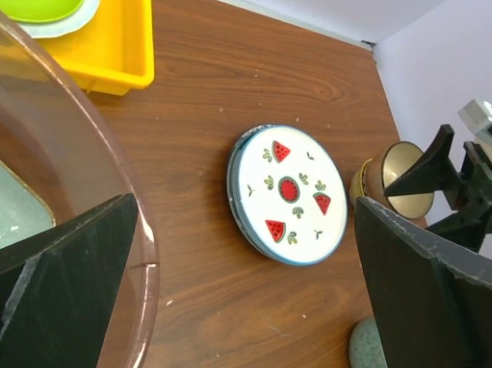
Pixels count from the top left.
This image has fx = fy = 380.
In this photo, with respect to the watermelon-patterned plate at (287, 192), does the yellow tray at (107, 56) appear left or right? Left
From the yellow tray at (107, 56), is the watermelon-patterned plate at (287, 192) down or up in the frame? Down
